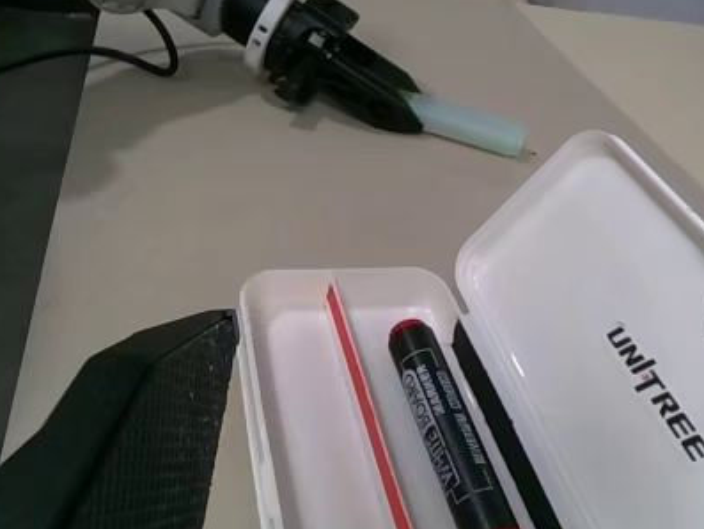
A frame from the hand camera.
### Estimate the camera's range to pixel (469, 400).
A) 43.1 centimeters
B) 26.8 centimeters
B

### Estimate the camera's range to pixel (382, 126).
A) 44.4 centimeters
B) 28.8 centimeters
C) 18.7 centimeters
A

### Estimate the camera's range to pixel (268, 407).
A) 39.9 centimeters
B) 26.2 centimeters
B

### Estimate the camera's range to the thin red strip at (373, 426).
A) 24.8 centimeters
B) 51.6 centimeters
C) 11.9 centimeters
A

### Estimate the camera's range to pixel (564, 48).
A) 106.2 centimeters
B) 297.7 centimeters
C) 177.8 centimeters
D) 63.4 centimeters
D

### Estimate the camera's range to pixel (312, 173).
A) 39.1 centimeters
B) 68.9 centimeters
A

